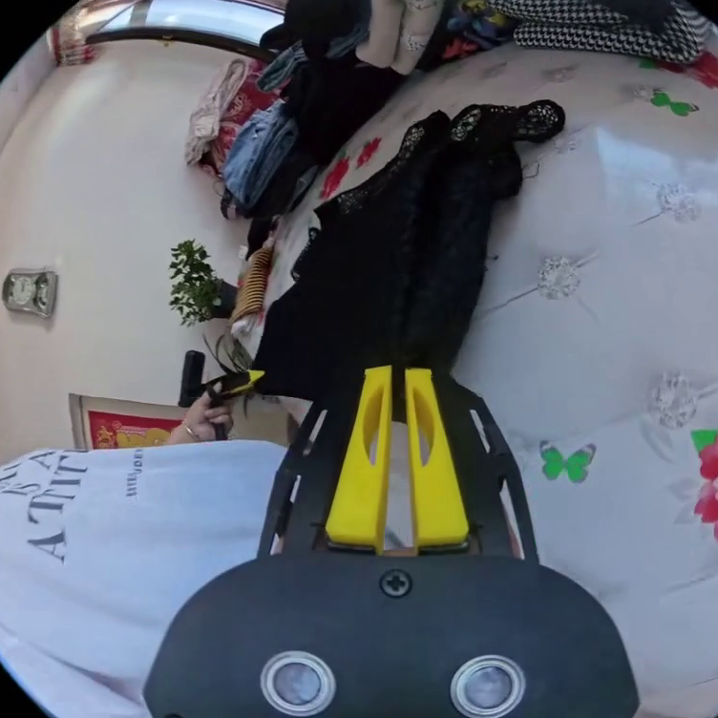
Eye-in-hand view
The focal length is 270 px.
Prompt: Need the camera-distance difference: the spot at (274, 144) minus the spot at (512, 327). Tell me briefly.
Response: 48 cm farther.

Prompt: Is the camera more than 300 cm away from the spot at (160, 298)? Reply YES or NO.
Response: NO

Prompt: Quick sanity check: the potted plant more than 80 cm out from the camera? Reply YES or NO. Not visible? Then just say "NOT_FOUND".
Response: YES

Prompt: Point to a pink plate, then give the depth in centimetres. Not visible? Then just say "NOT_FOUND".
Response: NOT_FOUND

